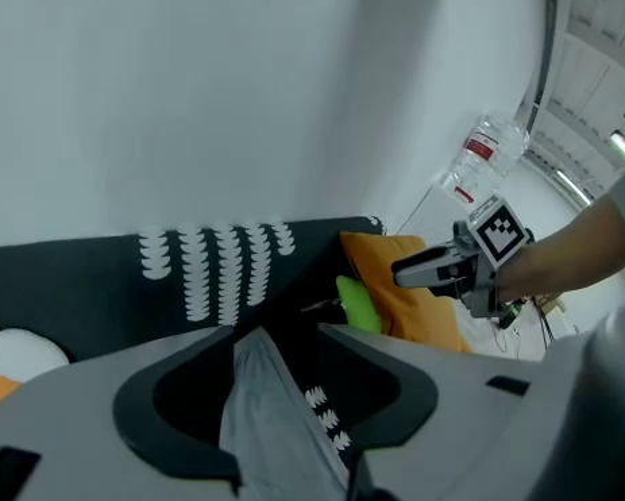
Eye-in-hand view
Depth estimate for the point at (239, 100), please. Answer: 222 mm.
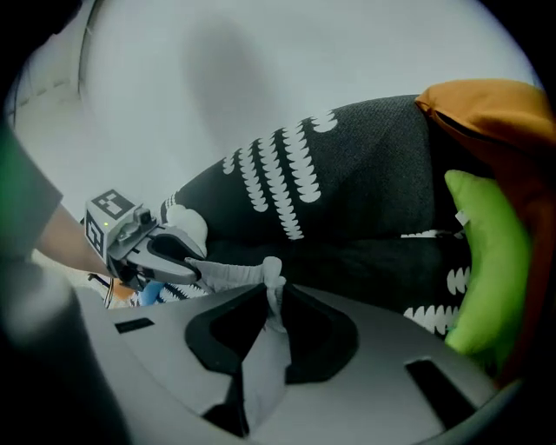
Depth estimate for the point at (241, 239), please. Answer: 450 mm.
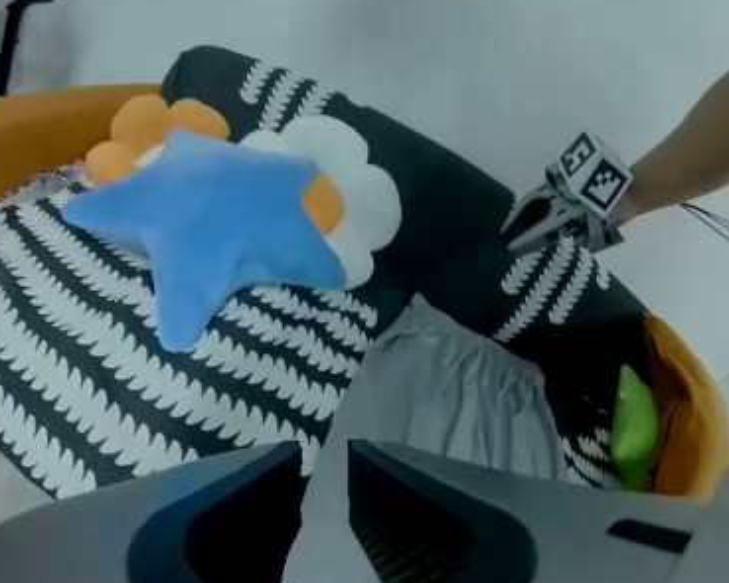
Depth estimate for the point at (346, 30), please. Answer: 500 mm.
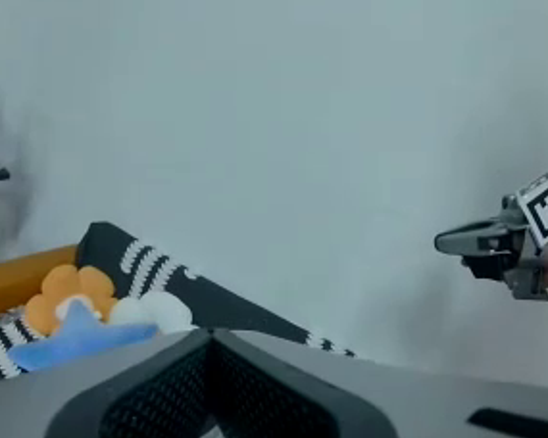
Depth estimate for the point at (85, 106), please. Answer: 899 mm.
